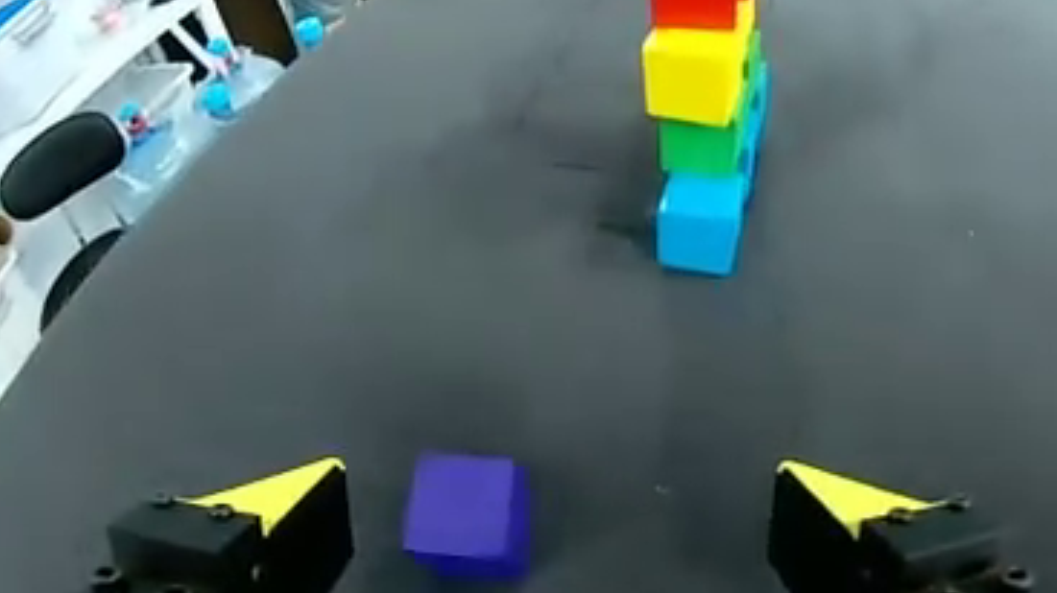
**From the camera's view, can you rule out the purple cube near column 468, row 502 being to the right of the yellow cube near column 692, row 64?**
yes

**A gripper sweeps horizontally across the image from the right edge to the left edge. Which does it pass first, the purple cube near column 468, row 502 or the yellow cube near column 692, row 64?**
the yellow cube

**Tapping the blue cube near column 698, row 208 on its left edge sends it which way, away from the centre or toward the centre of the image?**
away from the centre

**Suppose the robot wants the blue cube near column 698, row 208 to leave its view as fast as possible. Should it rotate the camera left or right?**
left

